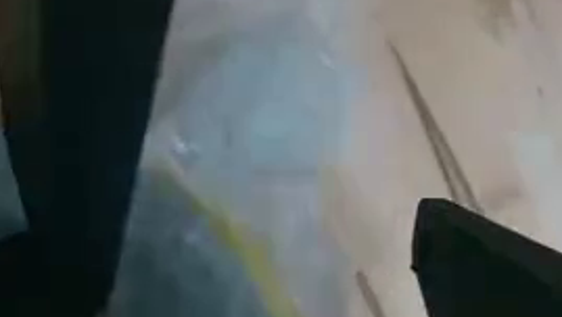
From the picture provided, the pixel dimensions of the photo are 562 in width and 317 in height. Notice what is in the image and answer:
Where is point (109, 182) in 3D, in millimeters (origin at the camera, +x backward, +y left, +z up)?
(-59, 15, -2)

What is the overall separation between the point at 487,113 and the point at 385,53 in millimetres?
36

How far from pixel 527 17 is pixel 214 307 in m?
0.128

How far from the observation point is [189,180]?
18.1 centimetres

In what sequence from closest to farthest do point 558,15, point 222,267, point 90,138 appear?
point 90,138
point 222,267
point 558,15

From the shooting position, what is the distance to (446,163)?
0.673 feet

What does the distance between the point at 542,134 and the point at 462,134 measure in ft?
0.086

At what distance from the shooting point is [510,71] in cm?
21.3

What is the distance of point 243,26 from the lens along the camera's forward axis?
0.612 ft

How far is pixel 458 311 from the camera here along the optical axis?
9.9 centimetres

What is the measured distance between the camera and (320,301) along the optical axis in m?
0.192

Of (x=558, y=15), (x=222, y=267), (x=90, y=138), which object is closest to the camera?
(x=90, y=138)

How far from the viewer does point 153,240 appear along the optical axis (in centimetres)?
17.8

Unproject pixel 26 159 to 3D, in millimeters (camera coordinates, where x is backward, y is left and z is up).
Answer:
(-62, 24, 0)

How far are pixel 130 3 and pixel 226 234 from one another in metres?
0.138

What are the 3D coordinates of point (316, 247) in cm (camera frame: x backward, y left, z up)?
(-19.2, -0.9, -2.4)

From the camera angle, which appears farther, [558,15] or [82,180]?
[558,15]

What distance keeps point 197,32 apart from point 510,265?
0.387 ft

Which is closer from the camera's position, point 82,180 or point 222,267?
point 82,180

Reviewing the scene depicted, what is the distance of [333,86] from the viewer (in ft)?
0.639

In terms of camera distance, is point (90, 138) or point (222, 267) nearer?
point (90, 138)

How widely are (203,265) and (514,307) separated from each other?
109 millimetres

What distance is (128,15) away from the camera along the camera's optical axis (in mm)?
51
